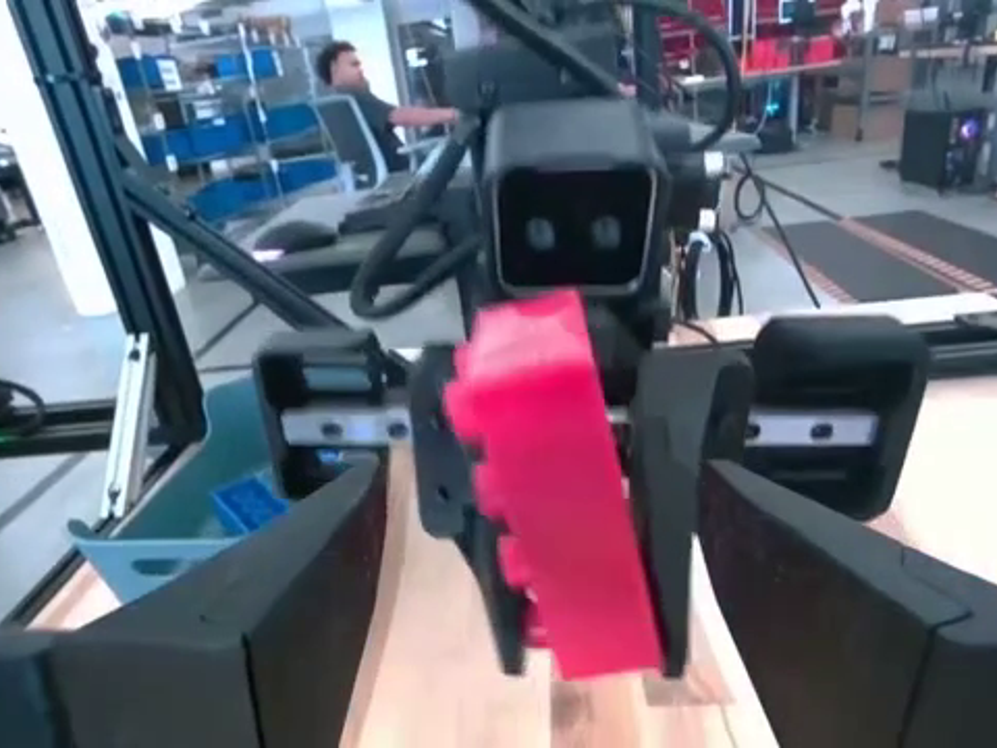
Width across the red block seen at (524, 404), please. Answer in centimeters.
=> Approx. 2.3 centimeters.
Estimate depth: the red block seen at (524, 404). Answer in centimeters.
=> Approx. 10.1 centimeters.
